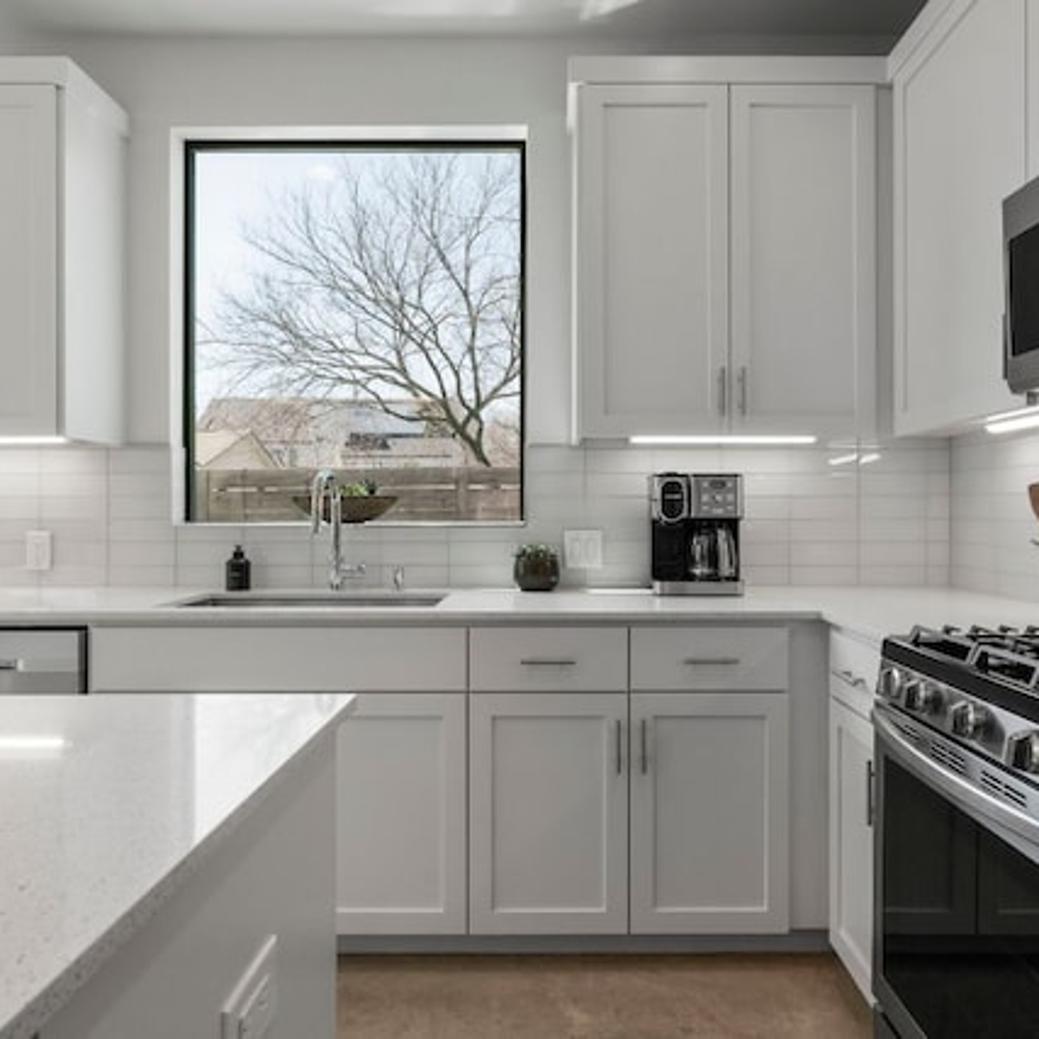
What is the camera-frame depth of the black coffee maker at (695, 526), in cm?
278.9
